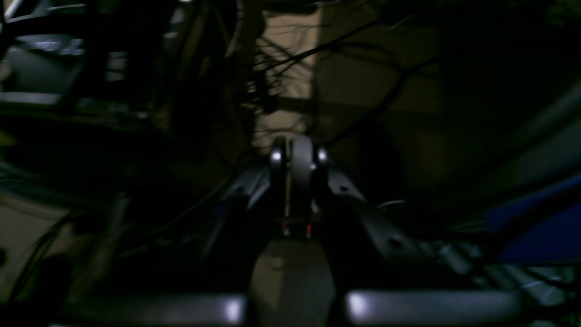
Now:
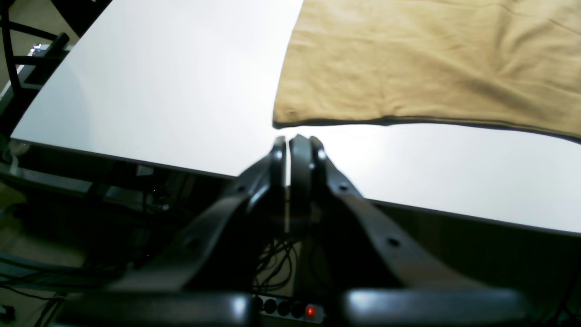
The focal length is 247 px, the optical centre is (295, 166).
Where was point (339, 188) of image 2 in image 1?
on the gripper
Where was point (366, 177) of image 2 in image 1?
out of view
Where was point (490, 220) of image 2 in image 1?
out of view
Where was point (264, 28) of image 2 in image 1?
out of view
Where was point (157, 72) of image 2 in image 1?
out of view
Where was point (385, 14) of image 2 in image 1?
out of view
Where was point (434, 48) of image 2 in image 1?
out of view
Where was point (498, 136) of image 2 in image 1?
out of view
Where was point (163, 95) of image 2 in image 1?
out of view
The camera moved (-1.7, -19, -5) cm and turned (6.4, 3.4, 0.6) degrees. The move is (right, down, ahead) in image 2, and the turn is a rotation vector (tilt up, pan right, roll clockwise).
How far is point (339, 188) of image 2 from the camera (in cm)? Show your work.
In image 1: it moves with the camera, so can't triangulate
Depth by eye: about 8.8 cm
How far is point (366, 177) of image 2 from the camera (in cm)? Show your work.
In image 1: out of view, so can't triangulate
Depth by eye: about 21.1 cm
